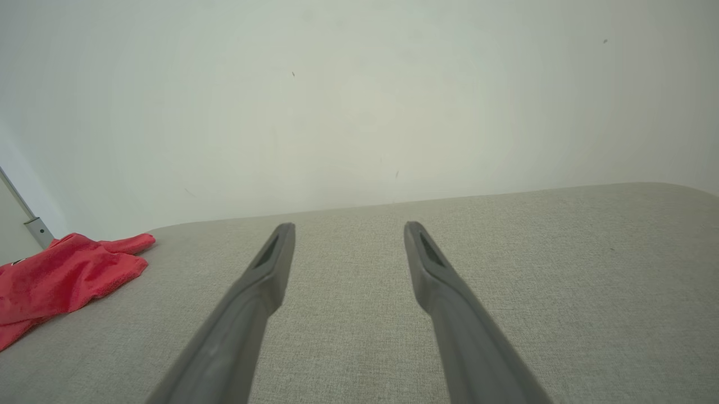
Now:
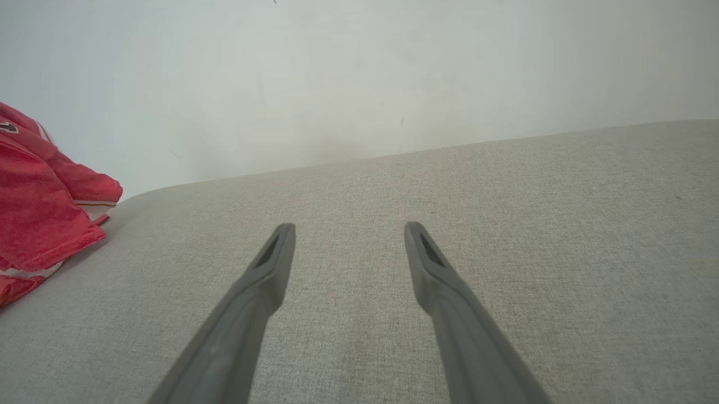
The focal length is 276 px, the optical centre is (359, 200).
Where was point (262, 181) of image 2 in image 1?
[274, 223]
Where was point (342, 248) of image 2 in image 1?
[346, 283]
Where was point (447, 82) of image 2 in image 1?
[436, 143]
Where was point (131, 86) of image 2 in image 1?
[159, 132]
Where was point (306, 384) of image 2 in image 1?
[318, 387]
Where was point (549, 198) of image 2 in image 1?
[511, 247]
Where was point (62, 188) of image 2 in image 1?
moved
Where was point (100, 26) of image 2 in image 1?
[139, 81]
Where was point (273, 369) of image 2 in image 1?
[291, 377]
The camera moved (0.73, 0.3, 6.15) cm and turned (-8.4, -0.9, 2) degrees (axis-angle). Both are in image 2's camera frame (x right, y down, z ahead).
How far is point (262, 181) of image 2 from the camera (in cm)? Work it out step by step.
Match in image 1: (274, 223)
Lens distortion: small
Corrected for the turn = (274, 223) rotated by (8.4, 0.9, -2) degrees = (279, 185)
Disparity in x = 279 − 262 = 17 px
Pixels from centre = 279 − 359 = -80 px
Depth = (focal length × move right − pixels from centre × move ahead) / disparity = (276 × 0.73 − (-80) × 6.15) / 17 = (201.48 − (-492)) / 17 = 693.48 / 17 = 40.8 cm
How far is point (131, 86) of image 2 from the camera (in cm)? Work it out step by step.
Match in image 1: (159, 132)
Lens distortion: too large to triangulate
Depth ≈ 57.3 cm
